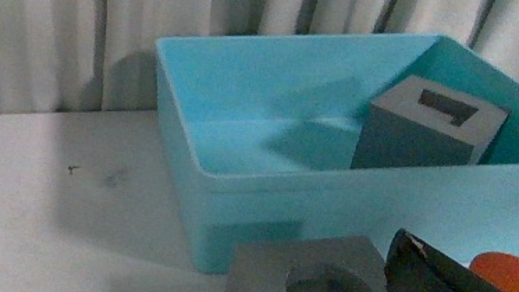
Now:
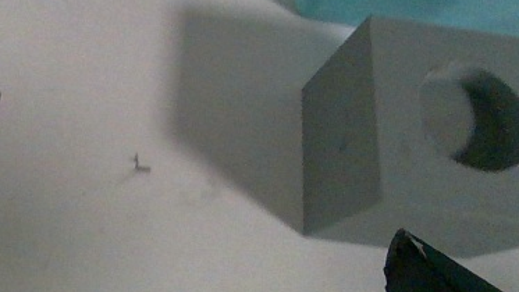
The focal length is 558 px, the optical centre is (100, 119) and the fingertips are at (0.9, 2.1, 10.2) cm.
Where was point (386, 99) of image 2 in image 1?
out of view
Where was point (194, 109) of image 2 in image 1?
out of view
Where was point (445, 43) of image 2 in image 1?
[292, 250]
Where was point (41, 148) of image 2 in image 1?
out of view
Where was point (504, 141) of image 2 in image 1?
out of view
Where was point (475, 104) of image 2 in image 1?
out of view
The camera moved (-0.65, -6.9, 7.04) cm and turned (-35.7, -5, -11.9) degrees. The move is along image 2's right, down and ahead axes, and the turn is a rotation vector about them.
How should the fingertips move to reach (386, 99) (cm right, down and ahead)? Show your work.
In image 1: out of view, so can't triangulate
Estimated depth ≈ 23.6 cm
Right of the camera = (x - centre x) · depth / focal length = (386 - 100) · 23.6 / 558 = 12.1 cm
Down from the camera = (y - centre y) · depth / focal length = (99 - 119) · 23.6 / 558 = -0.8 cm
Offset = (right, down, depth) - fingertips = (12.1, -0.8, 23.6) - (0.9, 2.1, 10.2) = (11.2, -2.9, 13.4) cm
Would the fingertips close on that exact spot? no
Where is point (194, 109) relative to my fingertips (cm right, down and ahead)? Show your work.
In image 1: out of view, so can't triangulate
Estimated depth ≈ 32.0 cm
Right of the camera = (x - centre x) · depth / focal length = (194 - 100) · 32.0 / 558 = 5.4 cm
Down from the camera = (y - centre y) · depth / focal length = (109 - 119) · 32.0 / 558 = -0.6 cm
Offset = (right, down, depth) - fingertips = (5.4, -0.6, 32.0) - (0.9, 2.1, 10.2) = (4.5, -2.7, 21.8) cm
Would the fingertips close on that exact spot? no
